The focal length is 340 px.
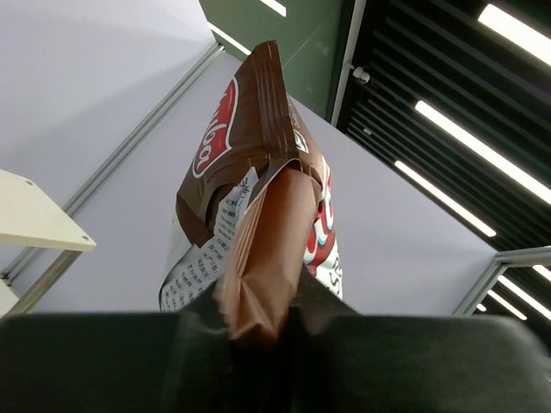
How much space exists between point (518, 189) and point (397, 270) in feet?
7.439

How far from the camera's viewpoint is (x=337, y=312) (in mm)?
75

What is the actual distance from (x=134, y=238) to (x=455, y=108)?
2.258 meters

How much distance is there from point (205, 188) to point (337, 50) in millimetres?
2526

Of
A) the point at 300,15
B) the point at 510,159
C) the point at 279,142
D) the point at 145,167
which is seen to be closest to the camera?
the point at 279,142

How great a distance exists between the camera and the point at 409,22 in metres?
1.964

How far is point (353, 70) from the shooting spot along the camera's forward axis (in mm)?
2555

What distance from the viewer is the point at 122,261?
3.178ft

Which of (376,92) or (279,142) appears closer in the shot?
(279,142)

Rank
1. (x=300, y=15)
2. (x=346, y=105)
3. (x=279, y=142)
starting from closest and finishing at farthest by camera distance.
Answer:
(x=279, y=142) → (x=300, y=15) → (x=346, y=105)

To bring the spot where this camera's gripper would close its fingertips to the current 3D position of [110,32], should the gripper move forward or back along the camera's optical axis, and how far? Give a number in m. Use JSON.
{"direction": "forward", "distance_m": 0.600}

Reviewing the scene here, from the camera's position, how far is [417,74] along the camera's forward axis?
7.435 feet

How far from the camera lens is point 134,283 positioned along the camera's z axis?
95.3 cm

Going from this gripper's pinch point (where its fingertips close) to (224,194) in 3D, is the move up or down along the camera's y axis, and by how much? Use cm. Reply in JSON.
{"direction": "up", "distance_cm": 2.6}

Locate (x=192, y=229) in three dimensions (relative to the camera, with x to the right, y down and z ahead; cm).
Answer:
(-4.0, 0.9, 15.9)

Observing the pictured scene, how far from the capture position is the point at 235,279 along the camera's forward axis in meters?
0.096

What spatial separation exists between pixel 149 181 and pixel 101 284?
329mm

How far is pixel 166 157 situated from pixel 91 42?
36.4cm

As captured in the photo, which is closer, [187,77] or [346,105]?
[187,77]

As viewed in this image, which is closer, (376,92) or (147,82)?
(147,82)

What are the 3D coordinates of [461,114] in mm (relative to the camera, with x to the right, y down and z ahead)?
(1279, -662, 2300)

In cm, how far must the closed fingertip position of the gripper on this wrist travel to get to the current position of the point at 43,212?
55.7

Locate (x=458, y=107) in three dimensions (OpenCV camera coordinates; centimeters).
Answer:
(122.6, -69.3, 224.5)

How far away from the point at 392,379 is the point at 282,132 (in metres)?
0.117

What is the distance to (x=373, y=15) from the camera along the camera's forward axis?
2065mm

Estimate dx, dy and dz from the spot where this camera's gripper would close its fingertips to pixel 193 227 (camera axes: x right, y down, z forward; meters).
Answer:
(-0.038, -0.011, 0.010)

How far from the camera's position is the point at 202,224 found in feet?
0.508
